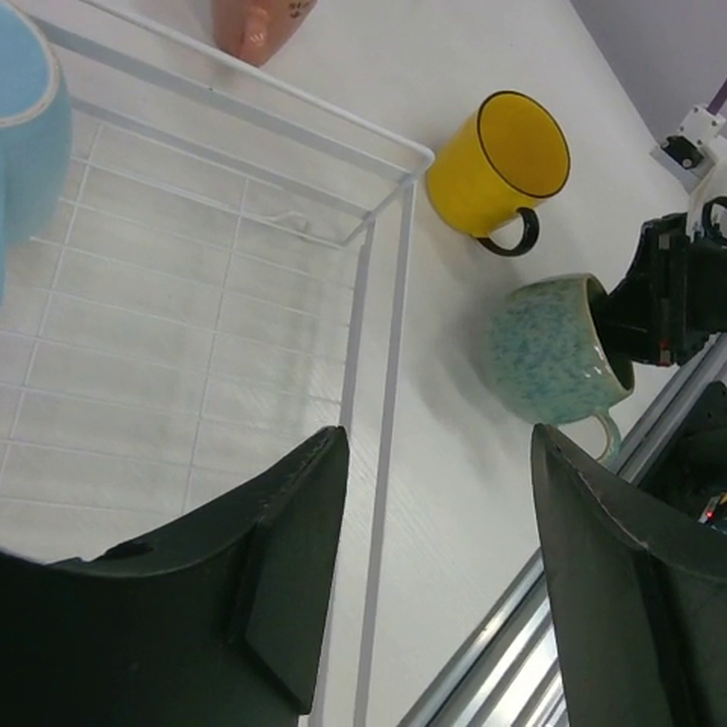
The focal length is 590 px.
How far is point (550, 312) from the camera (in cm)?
40.9
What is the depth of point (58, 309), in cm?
34.1
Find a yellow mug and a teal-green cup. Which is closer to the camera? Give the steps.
Yellow mug: pixel (527, 143), depth ≈ 48.6 cm
Teal-green cup: pixel (552, 371), depth ≈ 41.1 cm
Compare the depths: 41.1 < 48.6
Closer: teal-green cup
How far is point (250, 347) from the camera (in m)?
0.393
